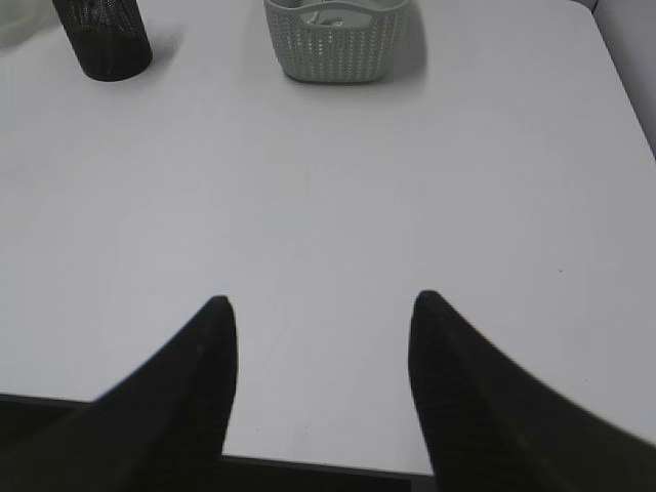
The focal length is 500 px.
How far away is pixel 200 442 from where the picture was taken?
0.09m

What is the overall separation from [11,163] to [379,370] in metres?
0.39

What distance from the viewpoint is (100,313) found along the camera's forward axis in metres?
0.38

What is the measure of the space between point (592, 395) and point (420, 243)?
159mm

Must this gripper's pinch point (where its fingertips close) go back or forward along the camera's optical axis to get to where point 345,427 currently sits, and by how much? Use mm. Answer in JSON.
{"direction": "forward", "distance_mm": 204}

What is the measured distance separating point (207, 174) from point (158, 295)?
0.421ft

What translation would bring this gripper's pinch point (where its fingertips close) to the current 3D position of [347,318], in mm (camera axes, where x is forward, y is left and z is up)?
(251, -14, -43)

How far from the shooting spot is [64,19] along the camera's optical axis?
19.88 inches

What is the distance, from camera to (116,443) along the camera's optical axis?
0.07 metres

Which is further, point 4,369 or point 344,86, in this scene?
point 344,86

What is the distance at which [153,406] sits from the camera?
74 mm

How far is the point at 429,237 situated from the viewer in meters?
0.42

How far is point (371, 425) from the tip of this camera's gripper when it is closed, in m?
0.23

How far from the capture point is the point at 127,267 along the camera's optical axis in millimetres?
402

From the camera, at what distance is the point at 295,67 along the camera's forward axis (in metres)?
0.53

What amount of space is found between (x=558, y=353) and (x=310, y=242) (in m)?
0.20

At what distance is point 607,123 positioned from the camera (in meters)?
0.50

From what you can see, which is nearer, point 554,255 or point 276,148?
point 554,255

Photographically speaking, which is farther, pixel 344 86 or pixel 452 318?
pixel 344 86

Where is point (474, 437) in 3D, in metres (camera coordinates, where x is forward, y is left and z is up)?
(0.079, -0.023, -0.033)

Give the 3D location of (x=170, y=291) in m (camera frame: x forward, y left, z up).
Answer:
(0.388, 0.122, -0.051)

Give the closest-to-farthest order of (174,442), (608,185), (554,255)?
(174,442) < (554,255) < (608,185)

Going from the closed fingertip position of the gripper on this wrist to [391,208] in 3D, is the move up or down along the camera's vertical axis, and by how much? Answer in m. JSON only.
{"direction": "up", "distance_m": 0.041}

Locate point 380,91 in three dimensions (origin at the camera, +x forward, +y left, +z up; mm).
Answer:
(536, -54, 143)

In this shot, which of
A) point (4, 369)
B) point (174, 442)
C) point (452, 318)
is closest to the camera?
point (174, 442)

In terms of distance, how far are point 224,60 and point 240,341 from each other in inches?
13.64

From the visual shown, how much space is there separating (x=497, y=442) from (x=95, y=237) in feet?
1.36
